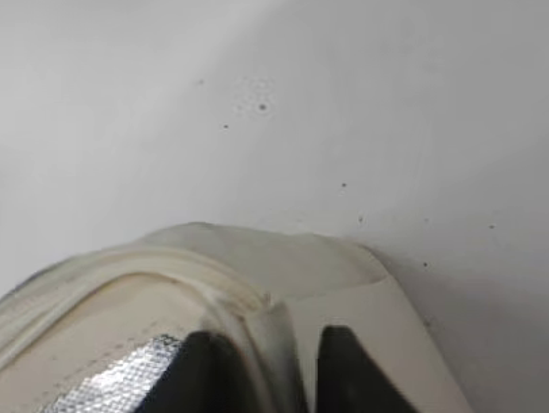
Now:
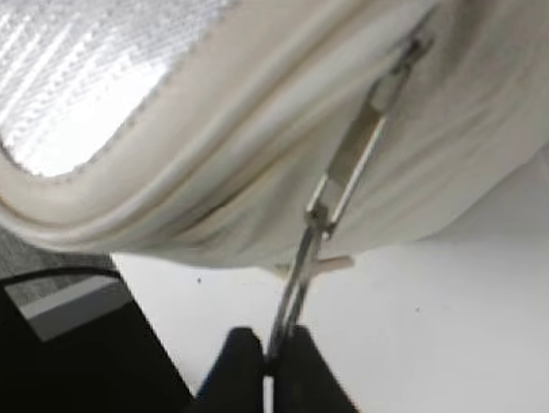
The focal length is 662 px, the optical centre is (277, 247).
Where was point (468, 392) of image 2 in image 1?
out of view
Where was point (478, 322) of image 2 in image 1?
out of view
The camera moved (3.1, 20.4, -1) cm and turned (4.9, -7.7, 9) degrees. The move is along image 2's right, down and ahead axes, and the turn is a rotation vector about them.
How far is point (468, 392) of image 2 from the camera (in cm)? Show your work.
Match in image 1: out of view, so can't triangulate
Depth by eye ≈ 20.6 cm
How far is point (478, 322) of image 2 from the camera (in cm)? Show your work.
Match in image 1: out of view, so can't triangulate
Depth by eye ≈ 20.4 cm
